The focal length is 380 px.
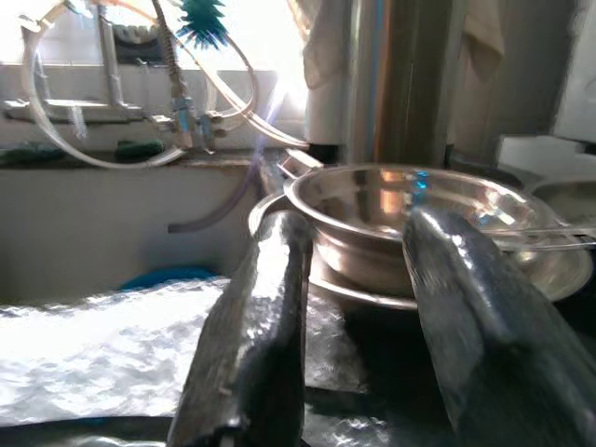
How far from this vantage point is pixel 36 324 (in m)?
0.161

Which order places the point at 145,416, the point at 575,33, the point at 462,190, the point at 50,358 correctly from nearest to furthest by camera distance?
the point at 145,416 < the point at 50,358 < the point at 462,190 < the point at 575,33

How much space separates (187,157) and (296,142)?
0.166 metres

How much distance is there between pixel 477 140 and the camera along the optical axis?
0.666m

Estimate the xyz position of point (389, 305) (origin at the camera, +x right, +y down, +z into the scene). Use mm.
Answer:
(39, 37, 153)

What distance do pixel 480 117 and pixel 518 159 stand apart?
0.124 metres

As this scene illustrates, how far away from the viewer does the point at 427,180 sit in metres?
0.255

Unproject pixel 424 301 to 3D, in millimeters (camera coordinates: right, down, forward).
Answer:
(29, 19, 82)

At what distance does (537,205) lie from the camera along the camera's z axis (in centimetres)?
21.1

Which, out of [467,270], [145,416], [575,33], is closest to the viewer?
[467,270]

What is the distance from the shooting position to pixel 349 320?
0.164 meters

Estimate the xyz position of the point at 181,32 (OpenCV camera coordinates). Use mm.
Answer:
(-125, -200, 390)

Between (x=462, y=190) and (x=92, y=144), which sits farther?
(x=92, y=144)

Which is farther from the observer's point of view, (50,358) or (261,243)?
(50,358)

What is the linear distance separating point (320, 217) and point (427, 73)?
26.0 centimetres

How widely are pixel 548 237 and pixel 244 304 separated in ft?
0.596

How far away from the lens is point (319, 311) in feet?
0.534

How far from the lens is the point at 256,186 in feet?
1.721

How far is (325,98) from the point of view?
461 mm

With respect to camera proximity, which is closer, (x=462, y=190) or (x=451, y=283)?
(x=451, y=283)

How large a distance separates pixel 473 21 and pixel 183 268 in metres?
0.537

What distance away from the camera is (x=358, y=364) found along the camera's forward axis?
14.6cm

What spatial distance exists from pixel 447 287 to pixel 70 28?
63.6cm
